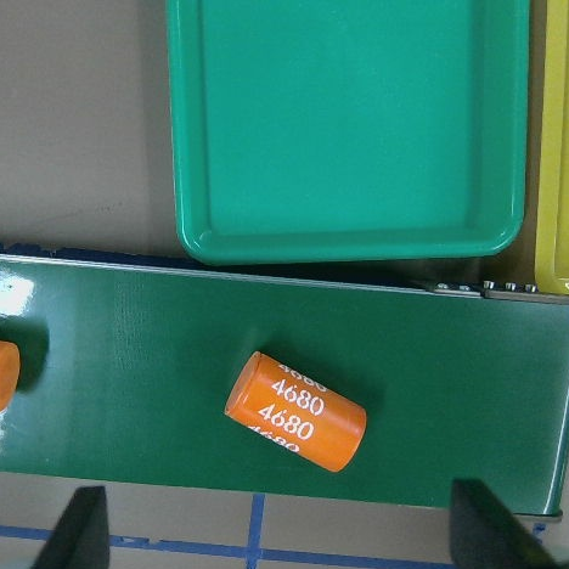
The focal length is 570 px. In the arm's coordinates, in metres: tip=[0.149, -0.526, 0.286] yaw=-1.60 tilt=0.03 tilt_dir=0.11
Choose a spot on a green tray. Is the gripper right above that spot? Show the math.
Green tray: pixel (348, 128)
Spot straight below the gripper: (254, 354)
Offset right in the picture ≈ 0.074 m
Offset up in the picture ≈ 0.157 m
Picture right, in the arm's axes = (cos(yaw), sin(yaw)) = (cos(-1.60), sin(-1.60)) = (-0.029, -1.000)
Picture up, in the arm's axes = (-sin(yaw), cos(yaw)) = (1.000, -0.029)
Move = offset right * picture right + offset up * picture up = 0.074 * (-0.029, -1.000) + 0.157 * (1.000, -0.029) = (0.155, -0.079) m
Goal = tip + move = (0.149, -0.526) + (0.155, -0.079) = (0.304, -0.605) m
Distance to move = sqrt(0.155^2 + (-0.079)^2) = 0.174 m
Lined up (within 0.02 m)? 0.174 >= 0.02, so no
